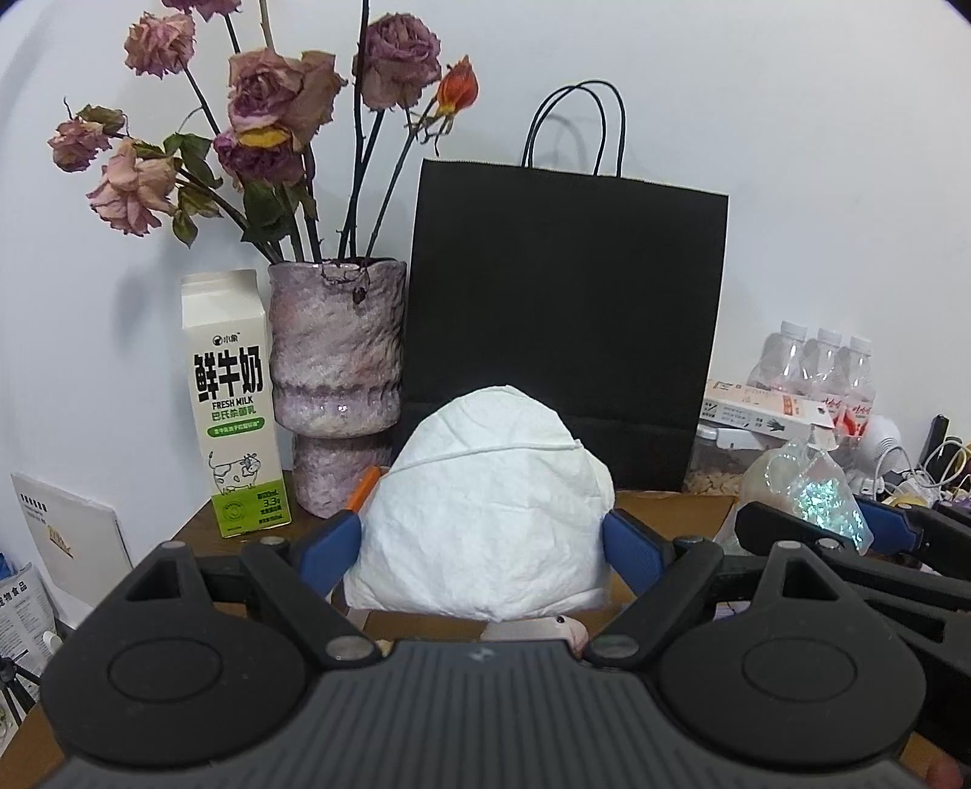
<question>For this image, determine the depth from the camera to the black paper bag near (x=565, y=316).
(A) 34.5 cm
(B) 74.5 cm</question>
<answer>A</answer>
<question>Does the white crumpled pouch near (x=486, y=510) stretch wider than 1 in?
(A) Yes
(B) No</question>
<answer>A</answer>
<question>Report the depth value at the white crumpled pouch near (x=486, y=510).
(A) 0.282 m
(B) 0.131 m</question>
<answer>B</answer>
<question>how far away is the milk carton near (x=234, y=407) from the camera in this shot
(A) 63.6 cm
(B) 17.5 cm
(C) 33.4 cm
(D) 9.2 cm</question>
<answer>C</answer>
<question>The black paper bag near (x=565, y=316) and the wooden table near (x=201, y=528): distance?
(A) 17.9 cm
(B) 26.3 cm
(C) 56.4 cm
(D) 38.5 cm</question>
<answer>D</answer>
